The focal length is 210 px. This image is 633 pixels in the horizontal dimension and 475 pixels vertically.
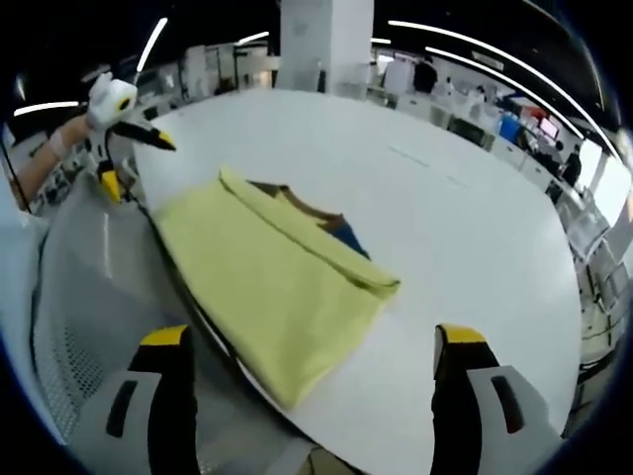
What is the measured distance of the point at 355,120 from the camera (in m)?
0.71

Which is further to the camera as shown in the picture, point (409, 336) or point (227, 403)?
point (409, 336)

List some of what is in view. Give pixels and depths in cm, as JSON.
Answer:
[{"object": "template", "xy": [311, 212], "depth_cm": 31.9}]

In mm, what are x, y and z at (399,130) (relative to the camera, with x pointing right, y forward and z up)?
(322, 669, 403)

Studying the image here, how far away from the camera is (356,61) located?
88.72 inches

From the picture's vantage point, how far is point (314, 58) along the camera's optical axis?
212.1 cm

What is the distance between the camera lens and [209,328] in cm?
19.0

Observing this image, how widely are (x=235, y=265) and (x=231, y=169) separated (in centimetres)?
26.7

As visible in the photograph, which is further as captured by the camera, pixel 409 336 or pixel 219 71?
pixel 219 71

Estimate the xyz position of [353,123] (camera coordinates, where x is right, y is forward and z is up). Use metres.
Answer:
(0.146, 0.675, 0.416)

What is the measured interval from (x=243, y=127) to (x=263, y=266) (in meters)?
0.60

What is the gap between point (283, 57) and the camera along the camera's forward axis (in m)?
2.36

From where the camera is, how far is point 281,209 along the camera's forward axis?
0.31m

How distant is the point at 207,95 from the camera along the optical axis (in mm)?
4090

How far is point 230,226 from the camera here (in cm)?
28.8

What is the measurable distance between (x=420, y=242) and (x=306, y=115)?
0.69 metres

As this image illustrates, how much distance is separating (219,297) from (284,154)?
36.7cm

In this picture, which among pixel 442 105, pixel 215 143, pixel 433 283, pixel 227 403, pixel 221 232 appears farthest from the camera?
pixel 442 105
